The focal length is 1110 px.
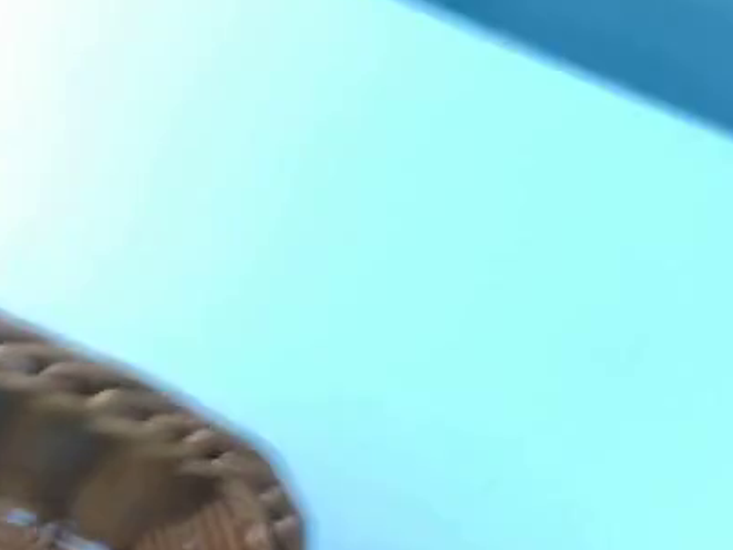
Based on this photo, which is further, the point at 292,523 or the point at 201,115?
the point at 201,115

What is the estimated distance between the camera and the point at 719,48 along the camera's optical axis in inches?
19.77

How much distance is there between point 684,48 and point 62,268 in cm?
29.2

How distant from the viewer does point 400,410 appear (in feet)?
1.28

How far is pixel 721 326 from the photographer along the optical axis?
0.42 m

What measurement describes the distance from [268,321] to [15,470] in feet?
0.33

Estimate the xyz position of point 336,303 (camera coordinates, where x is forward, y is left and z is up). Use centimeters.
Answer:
(40.6, 1.1, -1.0)

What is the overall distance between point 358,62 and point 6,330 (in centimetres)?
19.5

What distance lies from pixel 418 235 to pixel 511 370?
6.3cm

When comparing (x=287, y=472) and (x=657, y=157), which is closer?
(x=287, y=472)

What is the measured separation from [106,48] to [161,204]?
7.2 centimetres

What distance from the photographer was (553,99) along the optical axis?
0.46 m

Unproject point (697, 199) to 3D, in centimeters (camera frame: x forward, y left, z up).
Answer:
(44.3, -13.2, 3.0)

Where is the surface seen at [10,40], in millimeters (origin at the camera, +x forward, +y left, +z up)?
(439, 136, 89)

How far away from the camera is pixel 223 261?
40.9 cm

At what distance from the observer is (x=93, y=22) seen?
1.470ft

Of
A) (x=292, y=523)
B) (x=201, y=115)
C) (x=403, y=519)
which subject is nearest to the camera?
(x=292, y=523)

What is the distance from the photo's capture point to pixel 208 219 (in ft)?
1.36

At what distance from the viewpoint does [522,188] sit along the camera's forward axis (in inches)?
17.20

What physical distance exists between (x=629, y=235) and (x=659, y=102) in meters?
0.13

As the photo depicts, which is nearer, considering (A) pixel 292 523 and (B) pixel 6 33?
(A) pixel 292 523

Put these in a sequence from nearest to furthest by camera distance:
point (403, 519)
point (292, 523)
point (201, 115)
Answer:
point (292, 523), point (403, 519), point (201, 115)

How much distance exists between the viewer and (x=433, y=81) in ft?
1.49
